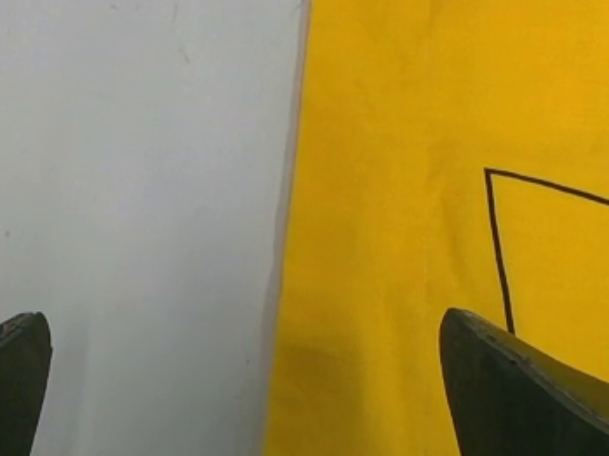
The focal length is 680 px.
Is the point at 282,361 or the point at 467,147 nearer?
the point at 282,361

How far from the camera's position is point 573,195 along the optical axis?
0.22 m

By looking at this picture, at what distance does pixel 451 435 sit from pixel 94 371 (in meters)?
0.10

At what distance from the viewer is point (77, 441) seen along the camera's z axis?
0.18 m

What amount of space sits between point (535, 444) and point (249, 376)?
0.10 metres

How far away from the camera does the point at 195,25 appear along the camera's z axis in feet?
0.81

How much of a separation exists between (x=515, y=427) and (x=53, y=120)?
178mm

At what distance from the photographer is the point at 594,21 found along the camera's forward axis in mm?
254

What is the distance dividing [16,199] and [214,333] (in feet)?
0.26

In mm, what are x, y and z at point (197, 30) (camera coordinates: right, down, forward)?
(-39, -71, 245)

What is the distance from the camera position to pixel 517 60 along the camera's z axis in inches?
9.60

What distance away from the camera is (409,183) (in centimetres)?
21.9

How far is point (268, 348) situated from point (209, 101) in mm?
89

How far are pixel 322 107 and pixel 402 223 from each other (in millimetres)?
49

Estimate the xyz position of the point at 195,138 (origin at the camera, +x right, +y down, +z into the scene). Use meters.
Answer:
(-0.036, -0.030, 0.224)

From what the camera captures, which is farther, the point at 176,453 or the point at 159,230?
the point at 159,230

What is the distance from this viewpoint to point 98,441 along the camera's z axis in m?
0.18

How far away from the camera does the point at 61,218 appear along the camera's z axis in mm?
208

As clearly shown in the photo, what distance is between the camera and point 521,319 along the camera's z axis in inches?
7.94

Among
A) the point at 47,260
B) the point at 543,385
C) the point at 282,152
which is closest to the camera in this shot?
the point at 543,385

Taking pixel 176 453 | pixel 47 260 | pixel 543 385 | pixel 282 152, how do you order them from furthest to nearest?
pixel 282 152, pixel 47 260, pixel 176 453, pixel 543 385

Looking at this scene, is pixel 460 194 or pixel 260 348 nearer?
pixel 260 348

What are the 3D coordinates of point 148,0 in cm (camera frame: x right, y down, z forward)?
(-5.8, -8.5, 25.0)
